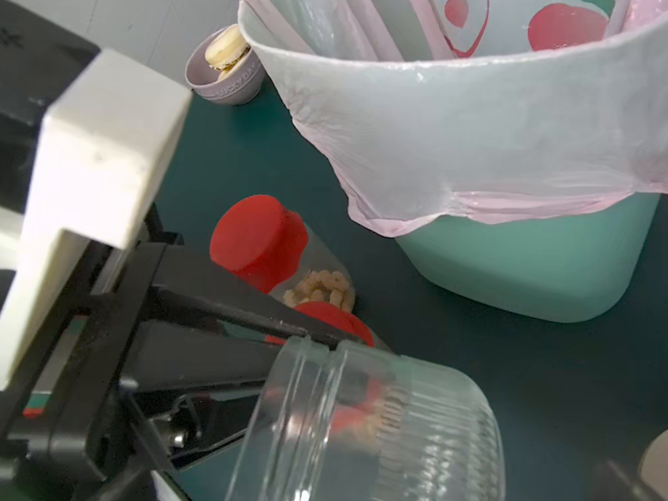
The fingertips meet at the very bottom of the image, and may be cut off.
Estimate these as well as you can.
To center on the lid @ (259, 241), the arm must translate left.
Only counting the approach direction, the lid @ (259, 241) is forward of the fingertip plane by 9.0 in.
